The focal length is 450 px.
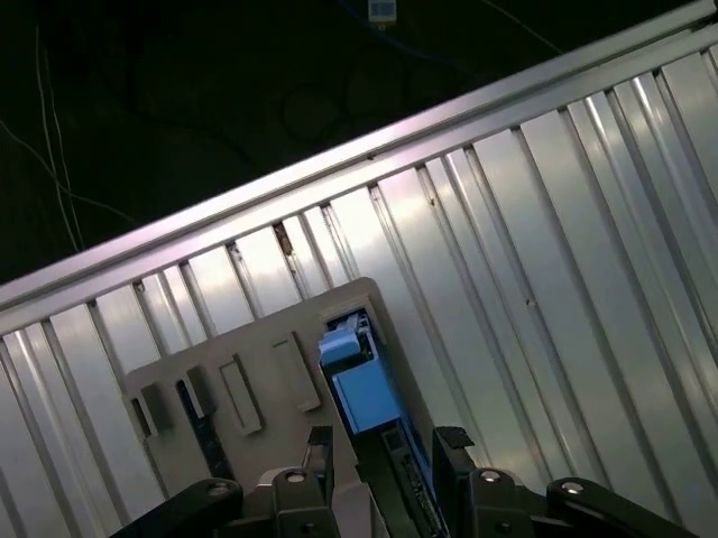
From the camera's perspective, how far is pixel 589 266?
34.3 centimetres

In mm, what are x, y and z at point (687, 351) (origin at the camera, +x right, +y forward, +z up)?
(257, 342, -59)

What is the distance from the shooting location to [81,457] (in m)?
0.346

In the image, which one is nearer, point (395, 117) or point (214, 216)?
point (214, 216)

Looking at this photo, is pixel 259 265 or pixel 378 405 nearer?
pixel 378 405

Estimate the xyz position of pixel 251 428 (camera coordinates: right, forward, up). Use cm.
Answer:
(-7.7, 32.6, -11.3)

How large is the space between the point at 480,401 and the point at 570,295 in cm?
10.8

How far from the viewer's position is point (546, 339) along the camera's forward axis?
34.5 cm

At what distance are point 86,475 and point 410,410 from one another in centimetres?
25.9

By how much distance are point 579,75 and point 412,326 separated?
23.6cm

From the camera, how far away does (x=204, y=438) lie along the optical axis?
0.319 metres

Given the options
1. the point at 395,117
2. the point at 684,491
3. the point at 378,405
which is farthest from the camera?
the point at 395,117

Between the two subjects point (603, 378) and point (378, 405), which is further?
point (603, 378)

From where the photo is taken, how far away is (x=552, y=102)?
343mm

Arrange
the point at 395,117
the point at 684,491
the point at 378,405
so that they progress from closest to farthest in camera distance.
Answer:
the point at 378,405 < the point at 684,491 < the point at 395,117

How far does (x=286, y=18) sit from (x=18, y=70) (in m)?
0.746

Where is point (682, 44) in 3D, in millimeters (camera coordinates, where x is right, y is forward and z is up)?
(254, 344, 181)

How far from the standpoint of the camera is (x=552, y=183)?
34.4 centimetres

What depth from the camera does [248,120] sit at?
1186mm

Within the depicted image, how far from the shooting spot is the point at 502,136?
0.345 m

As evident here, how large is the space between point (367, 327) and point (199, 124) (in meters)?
1.145

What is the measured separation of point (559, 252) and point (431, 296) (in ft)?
0.345

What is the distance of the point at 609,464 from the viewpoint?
1.118 feet
